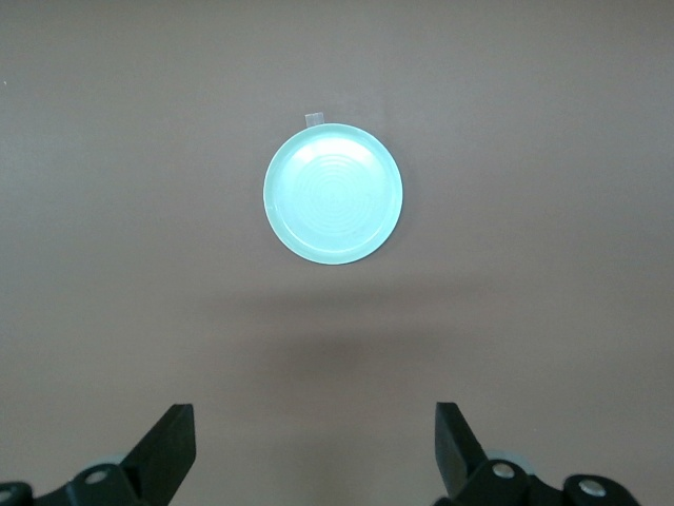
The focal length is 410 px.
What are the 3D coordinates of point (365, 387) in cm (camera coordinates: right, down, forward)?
(3.7, 18.8, 59.2)

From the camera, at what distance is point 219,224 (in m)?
0.567

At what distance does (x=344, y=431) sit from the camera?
1.977 ft

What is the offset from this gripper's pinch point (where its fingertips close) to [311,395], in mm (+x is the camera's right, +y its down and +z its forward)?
(-32, 140, 432)

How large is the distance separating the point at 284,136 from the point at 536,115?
33.4 cm

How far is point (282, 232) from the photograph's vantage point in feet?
1.829

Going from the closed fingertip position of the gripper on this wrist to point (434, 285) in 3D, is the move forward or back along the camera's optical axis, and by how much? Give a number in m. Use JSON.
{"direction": "forward", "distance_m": 0.404}

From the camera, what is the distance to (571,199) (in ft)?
1.792

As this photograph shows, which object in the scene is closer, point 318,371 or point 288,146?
point 288,146

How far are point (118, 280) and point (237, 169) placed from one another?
237mm

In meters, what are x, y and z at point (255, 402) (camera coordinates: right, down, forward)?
(-0.125, 0.213, 0.601)

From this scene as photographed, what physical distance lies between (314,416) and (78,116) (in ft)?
1.758

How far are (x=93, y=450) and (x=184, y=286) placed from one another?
30.3 cm

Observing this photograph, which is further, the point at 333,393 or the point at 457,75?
the point at 333,393

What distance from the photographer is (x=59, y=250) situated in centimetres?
57.9

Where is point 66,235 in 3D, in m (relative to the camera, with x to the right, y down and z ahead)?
(-0.389, -0.031, 0.575)

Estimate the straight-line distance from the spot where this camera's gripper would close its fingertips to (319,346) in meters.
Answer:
0.427

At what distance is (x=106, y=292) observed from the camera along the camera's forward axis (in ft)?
1.920

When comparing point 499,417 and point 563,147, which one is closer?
point 563,147

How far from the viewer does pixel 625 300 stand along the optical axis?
562 mm

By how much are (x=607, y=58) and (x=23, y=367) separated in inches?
36.31

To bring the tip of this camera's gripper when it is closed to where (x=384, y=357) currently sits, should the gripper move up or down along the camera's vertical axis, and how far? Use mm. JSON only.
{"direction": "down", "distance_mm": 81}

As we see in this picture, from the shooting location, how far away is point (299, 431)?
1.985ft

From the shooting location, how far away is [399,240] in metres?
0.562

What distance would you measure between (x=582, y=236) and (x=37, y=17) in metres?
0.785
